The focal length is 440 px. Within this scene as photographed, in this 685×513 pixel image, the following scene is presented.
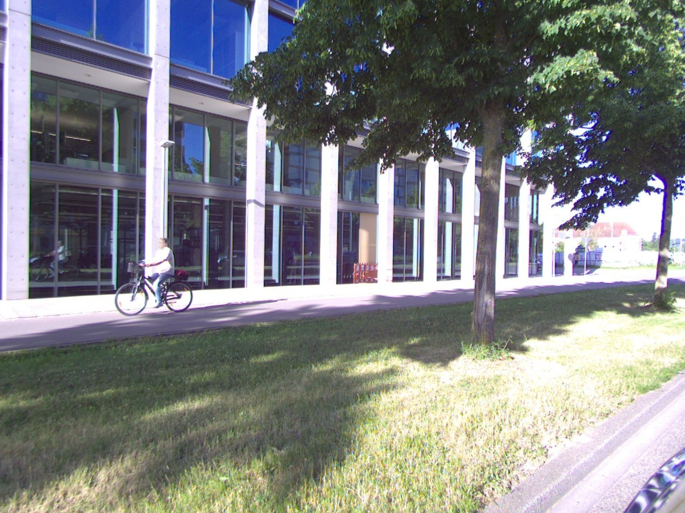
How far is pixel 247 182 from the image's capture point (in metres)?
16.3

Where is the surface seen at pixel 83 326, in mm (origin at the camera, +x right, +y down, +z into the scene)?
(-4852, 1270, 8031)

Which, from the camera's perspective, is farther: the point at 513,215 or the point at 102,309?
the point at 513,215

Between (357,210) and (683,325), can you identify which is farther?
(357,210)

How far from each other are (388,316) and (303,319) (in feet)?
6.52

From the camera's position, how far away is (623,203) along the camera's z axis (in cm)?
1595

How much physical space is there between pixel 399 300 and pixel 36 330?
31.6 feet

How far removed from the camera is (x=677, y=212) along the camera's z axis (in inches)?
532

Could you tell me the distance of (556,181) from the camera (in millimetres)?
14637

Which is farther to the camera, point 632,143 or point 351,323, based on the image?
point 632,143

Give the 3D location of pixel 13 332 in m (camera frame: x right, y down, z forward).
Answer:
(-5.68, 1.26, 7.31)

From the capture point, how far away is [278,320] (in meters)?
9.49

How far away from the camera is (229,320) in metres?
9.25

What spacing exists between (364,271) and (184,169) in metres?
23.7

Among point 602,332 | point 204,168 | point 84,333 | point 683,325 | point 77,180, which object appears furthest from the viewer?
point 204,168

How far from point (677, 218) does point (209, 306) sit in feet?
44.2

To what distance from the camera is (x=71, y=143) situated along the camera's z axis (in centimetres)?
2413

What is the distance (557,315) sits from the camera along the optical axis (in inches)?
427

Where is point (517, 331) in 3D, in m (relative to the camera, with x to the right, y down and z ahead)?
(3.24, 1.35, 8.49)

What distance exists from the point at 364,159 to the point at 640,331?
19.6ft

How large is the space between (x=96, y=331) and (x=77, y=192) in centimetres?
2090

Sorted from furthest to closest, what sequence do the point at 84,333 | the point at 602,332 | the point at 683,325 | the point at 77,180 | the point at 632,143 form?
the point at 77,180, the point at 632,143, the point at 683,325, the point at 602,332, the point at 84,333

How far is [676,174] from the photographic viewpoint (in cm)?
1354
